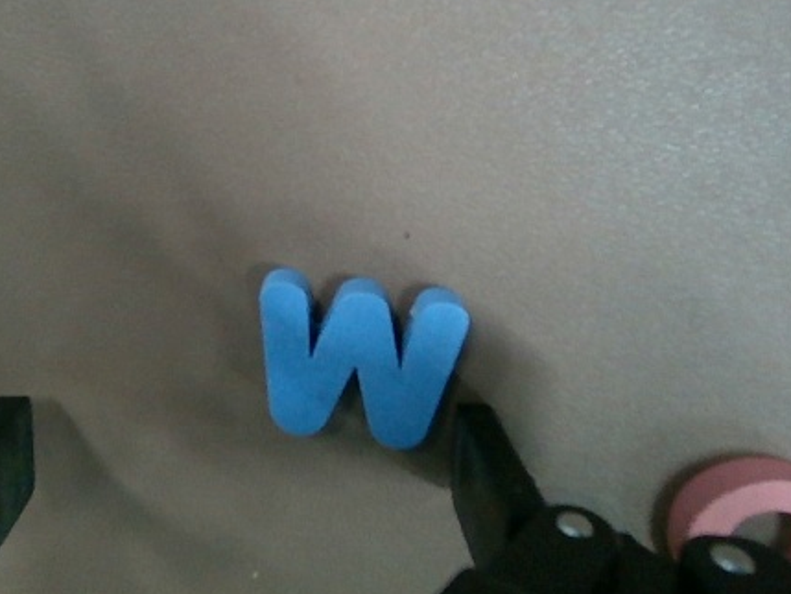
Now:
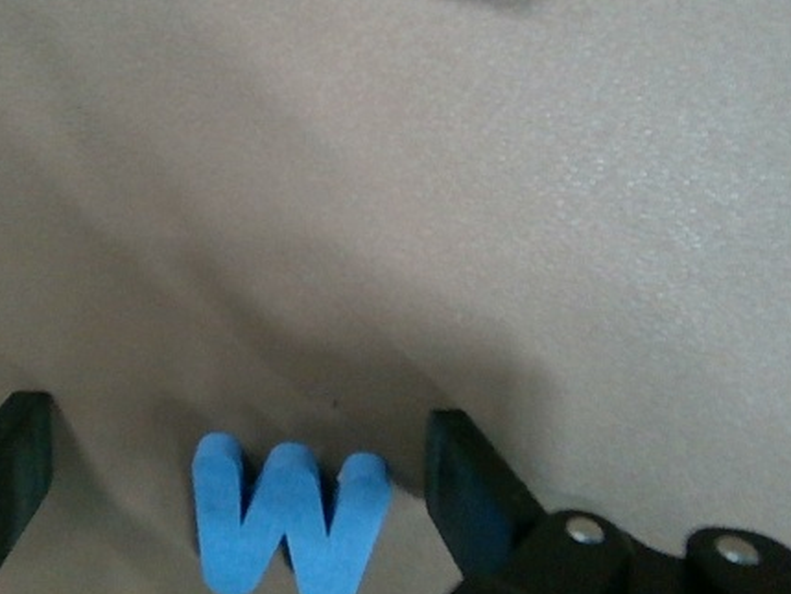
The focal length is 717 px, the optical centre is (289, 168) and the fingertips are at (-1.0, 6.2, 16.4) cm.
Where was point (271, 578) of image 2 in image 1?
[339, 420]
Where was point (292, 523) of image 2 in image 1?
[363, 355]
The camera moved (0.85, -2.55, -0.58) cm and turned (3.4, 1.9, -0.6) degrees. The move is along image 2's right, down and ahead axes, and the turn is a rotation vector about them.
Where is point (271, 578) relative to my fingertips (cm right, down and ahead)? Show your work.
Same point in image 1: (339, 420)
Lens distortion: small
With the camera's turn undone = (339, 420) rotated by (-3.4, -1.9, 0.6) degrees = (313, 469)
Parallax in y = 469 - 578 = -109 px
Pixels from centre = 469 - 168 = 301 px
Depth = (focal length * move down - pixels from centre * move ahead) / parallax = (717 * (-2.55) - 301 * (-0.58)) / (-109) = (-1828.35 - (-174.58)) / (-109) = -1653.77 / (-109) = 15.2 cm
Right of the camera = (x - centre x) * depth / focal length = (271 - 289) * 15.2 / 717 = -0.4 cm
Down from the camera = (y - centre y) * depth / focal length = (578 - 168) * 15.2 / 717 = 8.7 cm
Offset = (right, down, depth) - fingertips = (-0.4, 8.7, 15.2) - (-1.0, 6.2, 16.4) = (0.6, 2.5, -1.2) cm
If I closed now, would that point be between the fingertips? no
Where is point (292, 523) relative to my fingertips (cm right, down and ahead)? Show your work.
Same point in image 1: (363, 355)
Lens distortion: small
With the camera's turn undone = (363, 355) rotated by (-3.4, -1.9, 0.6) degrees = (338, 401)
Parallax in y = 401 - 523 = -122 px
Pixels from centre = 401 - 168 = 233 px
Depth = (focal length * move down - pixels from centre * move ahead) / parallax = (717 * (-2.55) - 233 * (-0.58)) / (-122) = (-1828.35 - (-135.14)) / (-122) = -1693.21 / (-122) = 13.9 cm
Right of the camera = (x - centre x) * depth / focal length = (292 - 289) * 13.9 / 717 = 0.1 cm
Down from the camera = (y - centre y) * depth / focal length = (523 - 168) * 13.9 / 717 = 6.9 cm
Offset = (right, down, depth) - fingertips = (0.1, 6.9, 13.9) - (-1.0, 6.2, 16.4) = (1.1, 0.7, -2.5) cm
If I closed now, would that point be between the fingertips? maybe
